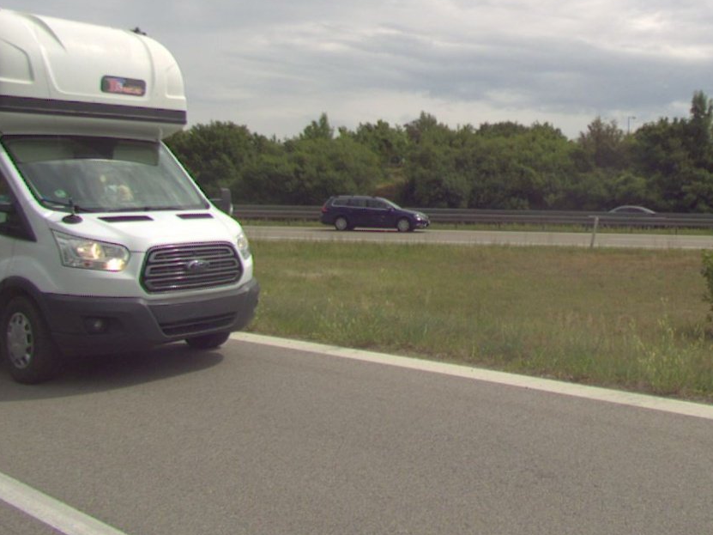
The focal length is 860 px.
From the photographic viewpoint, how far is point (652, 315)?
16.8 metres

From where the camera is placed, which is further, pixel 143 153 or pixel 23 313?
pixel 143 153

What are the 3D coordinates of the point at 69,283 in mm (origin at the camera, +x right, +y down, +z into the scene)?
(-2232, 104, 7160)

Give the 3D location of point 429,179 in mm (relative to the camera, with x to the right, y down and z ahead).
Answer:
(5096, -5890, 58317)

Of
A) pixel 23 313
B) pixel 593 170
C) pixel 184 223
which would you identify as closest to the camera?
pixel 23 313

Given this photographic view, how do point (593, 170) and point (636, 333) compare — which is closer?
point (636, 333)

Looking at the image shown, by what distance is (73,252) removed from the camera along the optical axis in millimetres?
7457

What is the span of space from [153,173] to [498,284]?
42.4 ft

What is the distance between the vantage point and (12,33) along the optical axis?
26.3 feet

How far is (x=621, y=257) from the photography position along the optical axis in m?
25.2

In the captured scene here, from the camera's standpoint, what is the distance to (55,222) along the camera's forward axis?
7.37 meters

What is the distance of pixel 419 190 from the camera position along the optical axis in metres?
58.1

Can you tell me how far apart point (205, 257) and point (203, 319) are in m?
0.54

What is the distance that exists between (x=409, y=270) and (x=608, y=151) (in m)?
42.0

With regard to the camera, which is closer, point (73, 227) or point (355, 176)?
point (73, 227)

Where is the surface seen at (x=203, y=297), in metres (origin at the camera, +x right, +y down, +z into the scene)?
(-1.31, 0.24, 7.81)

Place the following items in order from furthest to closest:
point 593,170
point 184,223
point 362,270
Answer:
point 593,170, point 362,270, point 184,223

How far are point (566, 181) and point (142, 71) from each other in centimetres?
5208

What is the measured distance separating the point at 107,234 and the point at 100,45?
228 cm

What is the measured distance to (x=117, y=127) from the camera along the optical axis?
8.67 meters

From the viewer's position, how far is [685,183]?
54.5 m

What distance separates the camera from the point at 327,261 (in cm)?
2475

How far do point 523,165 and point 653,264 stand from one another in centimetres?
3731
